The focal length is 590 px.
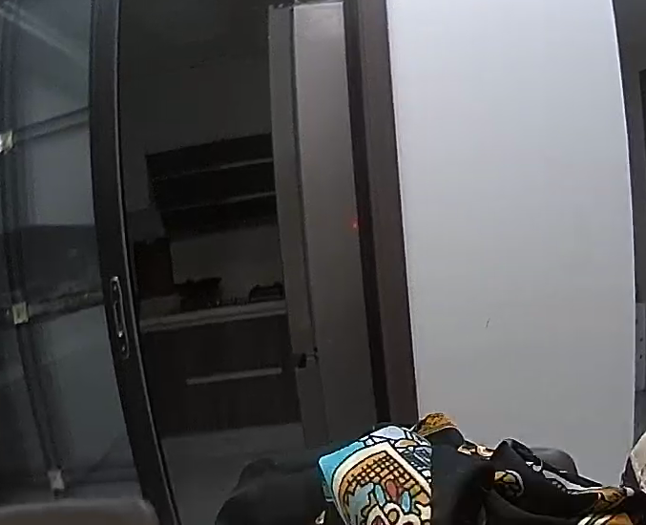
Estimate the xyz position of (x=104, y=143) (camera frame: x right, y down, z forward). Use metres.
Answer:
(-0.597, -0.344, 1.511)

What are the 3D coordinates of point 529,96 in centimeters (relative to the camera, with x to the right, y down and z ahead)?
(48.3, -42.8, 135.5)

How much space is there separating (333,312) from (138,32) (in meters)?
2.230

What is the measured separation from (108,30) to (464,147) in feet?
3.392

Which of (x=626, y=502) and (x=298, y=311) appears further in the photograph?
(x=298, y=311)

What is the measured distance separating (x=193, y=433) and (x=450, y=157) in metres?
2.627

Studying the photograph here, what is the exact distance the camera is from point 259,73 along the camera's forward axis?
3.447 m

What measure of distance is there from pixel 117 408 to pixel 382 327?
0.789 m

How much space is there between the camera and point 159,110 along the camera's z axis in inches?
137.82

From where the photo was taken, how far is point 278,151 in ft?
5.505

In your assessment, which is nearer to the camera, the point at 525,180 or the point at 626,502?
the point at 626,502

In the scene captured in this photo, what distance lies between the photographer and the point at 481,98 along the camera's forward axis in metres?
1.363

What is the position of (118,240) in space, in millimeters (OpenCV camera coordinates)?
(-548, -80, 1518)

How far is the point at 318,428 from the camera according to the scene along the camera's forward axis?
1.683 m

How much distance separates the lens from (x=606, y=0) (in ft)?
4.347

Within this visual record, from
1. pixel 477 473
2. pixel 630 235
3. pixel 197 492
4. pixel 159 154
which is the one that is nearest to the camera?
pixel 477 473

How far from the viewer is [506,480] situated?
10.1cm

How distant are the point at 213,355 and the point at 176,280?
0.652 metres

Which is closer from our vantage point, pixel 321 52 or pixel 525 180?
pixel 525 180

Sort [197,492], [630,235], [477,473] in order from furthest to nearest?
[197,492] → [630,235] → [477,473]

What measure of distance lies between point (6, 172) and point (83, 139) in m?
0.272

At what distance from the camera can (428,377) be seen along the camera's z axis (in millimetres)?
1401

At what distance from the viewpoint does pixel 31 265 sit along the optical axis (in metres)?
1.558
